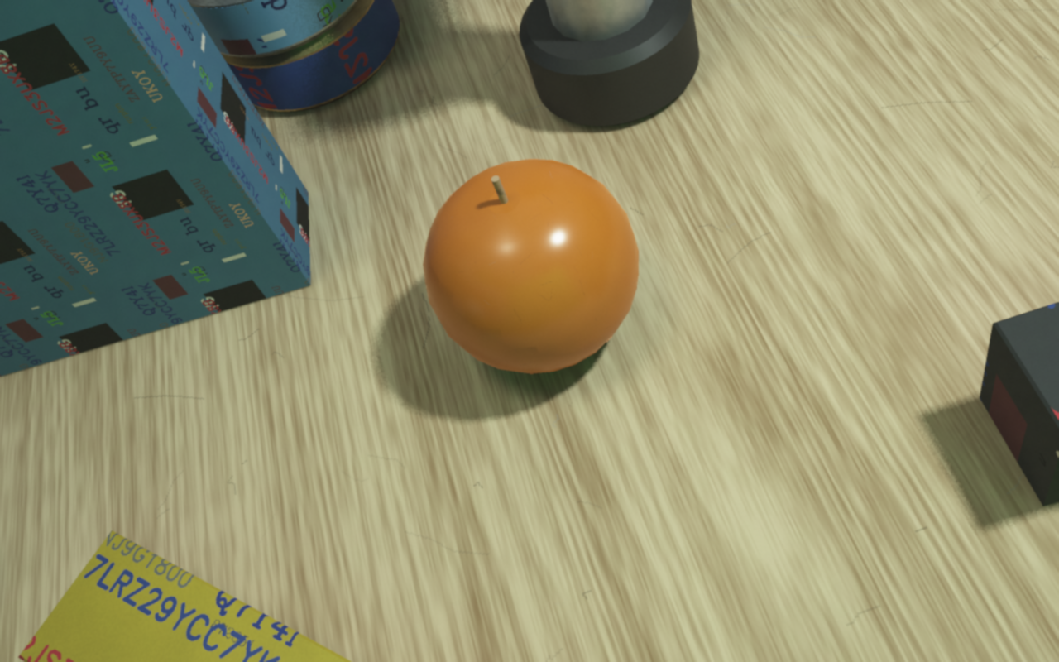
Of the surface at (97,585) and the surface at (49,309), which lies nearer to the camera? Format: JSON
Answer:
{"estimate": "surface at (97,585)"}
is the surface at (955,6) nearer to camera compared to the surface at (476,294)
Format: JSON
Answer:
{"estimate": false}
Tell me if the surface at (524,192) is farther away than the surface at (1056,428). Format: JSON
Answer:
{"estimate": true}
